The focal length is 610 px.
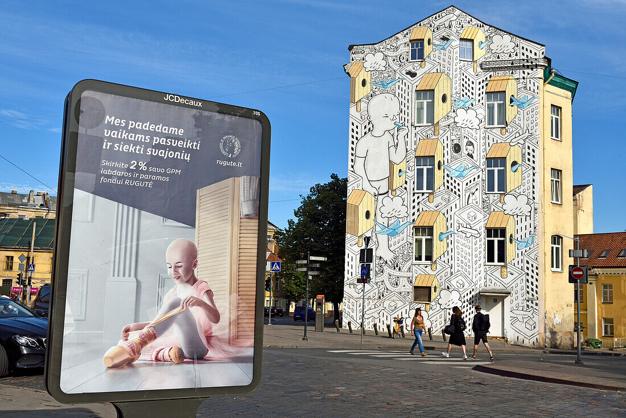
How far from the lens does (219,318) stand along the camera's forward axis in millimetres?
4148

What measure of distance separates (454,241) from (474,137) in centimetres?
607

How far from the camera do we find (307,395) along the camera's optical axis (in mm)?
10062

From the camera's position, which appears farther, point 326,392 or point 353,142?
point 353,142

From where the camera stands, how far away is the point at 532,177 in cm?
3409

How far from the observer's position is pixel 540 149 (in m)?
34.2

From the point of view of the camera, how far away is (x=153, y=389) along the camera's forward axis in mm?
3867

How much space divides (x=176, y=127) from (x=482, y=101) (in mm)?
33443

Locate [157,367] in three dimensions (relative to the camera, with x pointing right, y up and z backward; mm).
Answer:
(-990, -1008, -3895)

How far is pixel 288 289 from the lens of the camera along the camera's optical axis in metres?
77.7

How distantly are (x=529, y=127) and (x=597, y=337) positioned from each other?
93.8 ft

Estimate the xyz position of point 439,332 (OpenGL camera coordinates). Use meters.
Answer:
(7.07, -6.91, -34.19)

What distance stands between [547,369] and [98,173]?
47.5 feet

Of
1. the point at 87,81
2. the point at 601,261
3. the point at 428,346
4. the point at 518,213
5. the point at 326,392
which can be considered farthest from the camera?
the point at 601,261

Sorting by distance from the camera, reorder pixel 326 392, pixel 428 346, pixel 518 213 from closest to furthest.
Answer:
pixel 326 392 → pixel 428 346 → pixel 518 213

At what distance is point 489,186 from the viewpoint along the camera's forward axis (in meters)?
34.7

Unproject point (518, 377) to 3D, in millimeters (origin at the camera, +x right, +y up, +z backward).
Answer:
(4823, -3953, -14391)

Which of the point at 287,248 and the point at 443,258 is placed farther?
the point at 287,248

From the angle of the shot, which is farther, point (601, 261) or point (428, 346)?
point (601, 261)

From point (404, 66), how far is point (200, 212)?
34.1 metres

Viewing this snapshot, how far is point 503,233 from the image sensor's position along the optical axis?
112 ft

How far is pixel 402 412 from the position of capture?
8773 millimetres

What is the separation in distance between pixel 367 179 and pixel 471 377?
75.7ft
